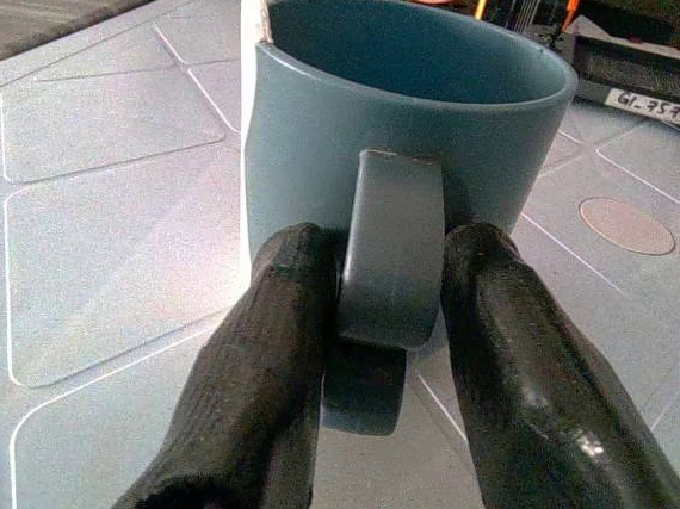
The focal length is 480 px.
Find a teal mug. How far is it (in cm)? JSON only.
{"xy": [400, 120], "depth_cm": 8.5}
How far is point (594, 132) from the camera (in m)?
0.330
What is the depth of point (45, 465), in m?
0.111
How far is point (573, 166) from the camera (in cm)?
28.5
